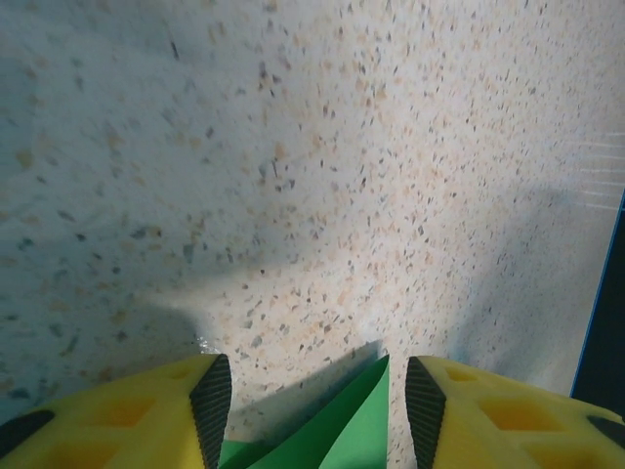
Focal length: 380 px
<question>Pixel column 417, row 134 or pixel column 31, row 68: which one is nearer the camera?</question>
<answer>pixel column 31, row 68</answer>
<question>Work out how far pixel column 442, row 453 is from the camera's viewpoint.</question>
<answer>2.7 inches</answer>
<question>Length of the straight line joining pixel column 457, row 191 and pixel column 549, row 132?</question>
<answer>4.7 inches</answer>
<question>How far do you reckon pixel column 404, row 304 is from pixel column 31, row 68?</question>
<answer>5.6 inches</answer>
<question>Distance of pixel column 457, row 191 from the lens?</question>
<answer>6.8 inches</answer>
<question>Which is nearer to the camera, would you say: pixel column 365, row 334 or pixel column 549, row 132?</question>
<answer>pixel column 365, row 334</answer>
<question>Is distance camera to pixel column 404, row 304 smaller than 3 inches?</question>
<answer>no</answer>
